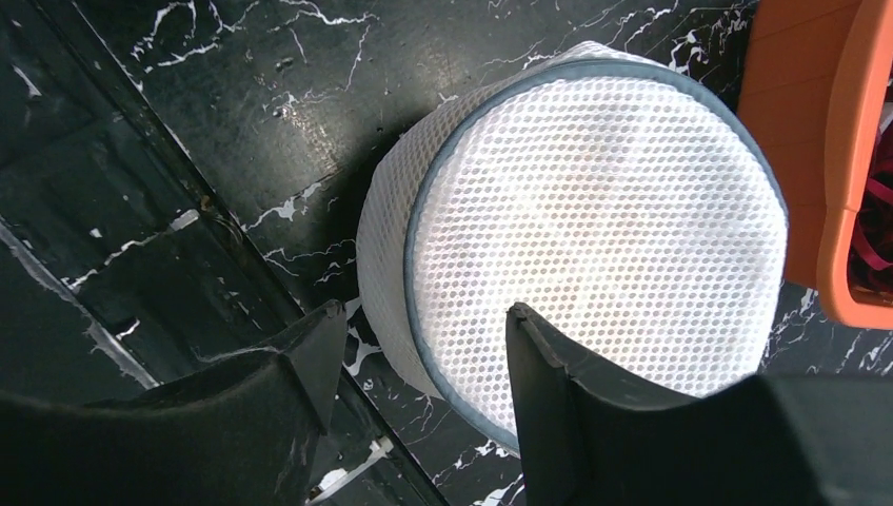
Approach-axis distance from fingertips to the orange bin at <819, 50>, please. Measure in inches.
8.4 in

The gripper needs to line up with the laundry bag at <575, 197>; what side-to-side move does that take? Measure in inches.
2.4 in to the right

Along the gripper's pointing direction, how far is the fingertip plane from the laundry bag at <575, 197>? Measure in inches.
2.1 in

